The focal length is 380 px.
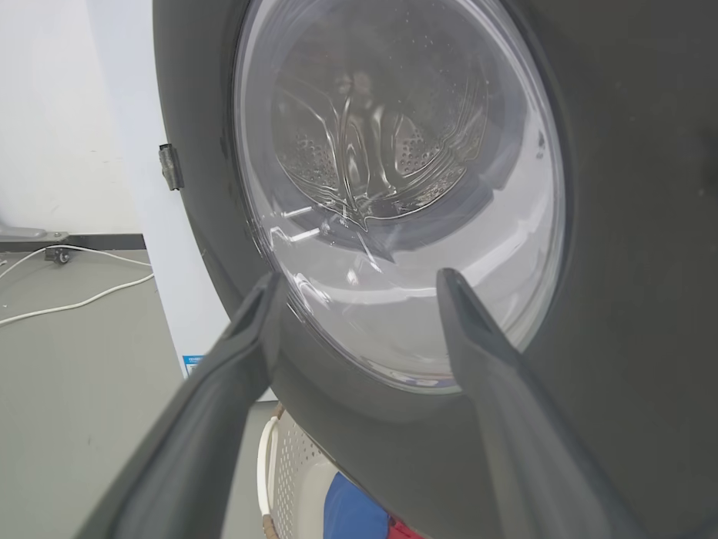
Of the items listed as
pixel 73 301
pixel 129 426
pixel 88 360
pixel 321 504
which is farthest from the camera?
pixel 73 301

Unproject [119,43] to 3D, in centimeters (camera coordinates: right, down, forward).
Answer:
(-23.1, -21.8, 35.9)

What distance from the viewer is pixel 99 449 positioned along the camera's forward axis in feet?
2.02

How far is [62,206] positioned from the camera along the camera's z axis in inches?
40.65

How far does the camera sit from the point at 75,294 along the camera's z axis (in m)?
0.95

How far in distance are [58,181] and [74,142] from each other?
0.13 m

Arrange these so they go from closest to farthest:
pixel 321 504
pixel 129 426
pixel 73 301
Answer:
1. pixel 321 504
2. pixel 129 426
3. pixel 73 301

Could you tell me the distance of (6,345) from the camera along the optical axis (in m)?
0.80

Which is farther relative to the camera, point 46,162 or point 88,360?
point 46,162

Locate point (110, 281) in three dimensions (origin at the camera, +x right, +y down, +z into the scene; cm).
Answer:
(-64.1, 3.2, 99.7)

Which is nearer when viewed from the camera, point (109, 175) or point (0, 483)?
point (0, 483)

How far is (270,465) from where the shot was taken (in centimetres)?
45.1

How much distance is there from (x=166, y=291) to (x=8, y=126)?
792 millimetres

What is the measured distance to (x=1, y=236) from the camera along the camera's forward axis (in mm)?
1034

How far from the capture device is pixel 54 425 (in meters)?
0.65

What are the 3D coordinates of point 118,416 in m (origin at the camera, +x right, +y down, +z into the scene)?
(-0.413, 0.253, 0.666)

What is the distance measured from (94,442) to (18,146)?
778 millimetres

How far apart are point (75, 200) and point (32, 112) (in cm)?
23.5

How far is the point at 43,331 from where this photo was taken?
2.757ft

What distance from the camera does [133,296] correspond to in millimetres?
948

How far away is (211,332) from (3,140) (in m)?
0.85

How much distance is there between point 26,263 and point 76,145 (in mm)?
375
